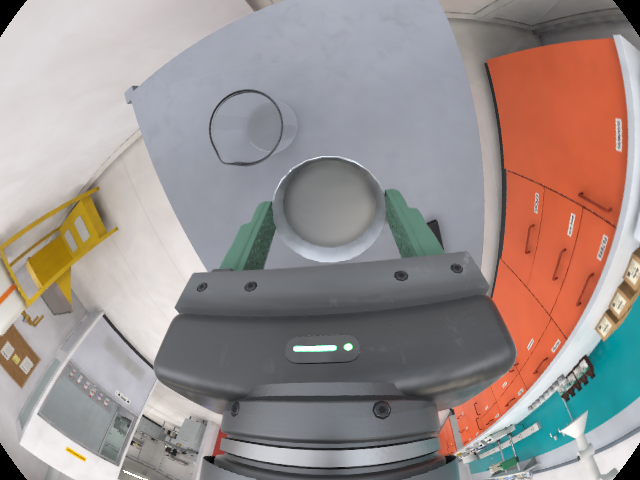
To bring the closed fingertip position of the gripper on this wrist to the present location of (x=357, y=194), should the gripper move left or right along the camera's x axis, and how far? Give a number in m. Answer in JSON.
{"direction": "right", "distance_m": 0.021}

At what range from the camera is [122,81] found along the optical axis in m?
0.421

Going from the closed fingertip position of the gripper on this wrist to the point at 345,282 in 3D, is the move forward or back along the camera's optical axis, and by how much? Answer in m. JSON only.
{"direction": "back", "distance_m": 0.091}

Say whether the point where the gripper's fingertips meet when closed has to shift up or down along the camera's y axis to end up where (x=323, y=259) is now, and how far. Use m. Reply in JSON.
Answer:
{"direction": "down", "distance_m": 0.039}

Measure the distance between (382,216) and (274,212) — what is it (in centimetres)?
7.6

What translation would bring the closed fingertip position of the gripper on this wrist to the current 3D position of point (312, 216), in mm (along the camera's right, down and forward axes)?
(-12, 6, 10)

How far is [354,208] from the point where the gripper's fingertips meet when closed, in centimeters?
2.0

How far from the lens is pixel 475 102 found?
0.876 meters

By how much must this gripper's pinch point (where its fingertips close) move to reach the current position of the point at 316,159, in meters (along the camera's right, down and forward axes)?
(-0.009, -0.027, -0.024)

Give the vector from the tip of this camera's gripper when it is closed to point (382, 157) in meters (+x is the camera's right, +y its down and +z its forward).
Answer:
(0.073, -0.081, 0.109)

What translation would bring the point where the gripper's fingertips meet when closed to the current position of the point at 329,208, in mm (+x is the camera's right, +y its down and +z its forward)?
(1, 1, 7)

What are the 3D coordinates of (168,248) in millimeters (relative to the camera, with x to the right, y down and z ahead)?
(-1102, 62, 1409)

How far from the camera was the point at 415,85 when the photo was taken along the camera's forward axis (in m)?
0.222

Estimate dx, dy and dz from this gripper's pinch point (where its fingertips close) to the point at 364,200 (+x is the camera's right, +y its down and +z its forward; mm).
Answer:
(26, -5, 2)

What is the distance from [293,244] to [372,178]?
7.6cm

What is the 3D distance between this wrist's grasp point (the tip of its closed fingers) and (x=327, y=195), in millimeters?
9

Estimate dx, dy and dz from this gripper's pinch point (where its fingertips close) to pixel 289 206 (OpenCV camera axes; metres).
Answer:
(-0.029, -0.001, 0.007)

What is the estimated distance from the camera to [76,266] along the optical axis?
5.416ft

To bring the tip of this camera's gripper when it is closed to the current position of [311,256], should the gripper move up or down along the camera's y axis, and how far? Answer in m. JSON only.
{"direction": "down", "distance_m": 0.037}

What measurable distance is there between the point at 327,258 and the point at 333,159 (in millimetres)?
75
